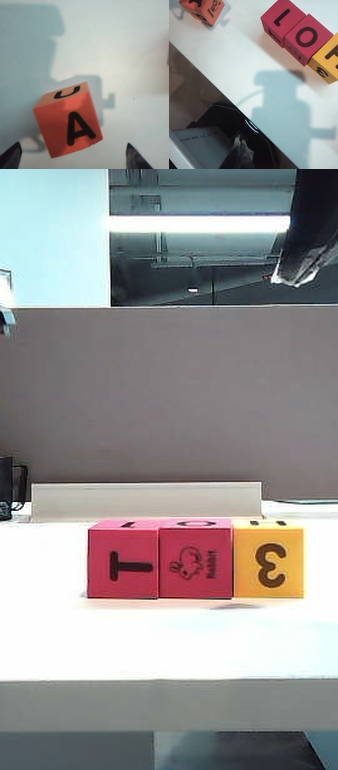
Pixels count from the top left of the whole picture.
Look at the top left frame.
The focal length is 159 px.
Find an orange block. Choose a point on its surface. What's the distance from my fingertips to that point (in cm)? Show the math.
Where the fingertips would meet: at (72, 149), depth ≈ 9.5 cm
Orange block: at (67, 119), depth ≈ 14.4 cm
Forward = object depth − fingertip depth = 14.4 − 9.5 = 4.9 cm
Right of the fingertips ≈ -1.0 cm
Down from the fingertips ≈ -0.7 cm
Total distance = √(forward² + right² + down²) = √(4.9² + (-1.0)² + (-0.7)²) = 5.0 cm
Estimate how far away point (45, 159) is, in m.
0.208
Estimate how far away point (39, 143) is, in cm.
20.3
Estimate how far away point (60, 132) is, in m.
0.146
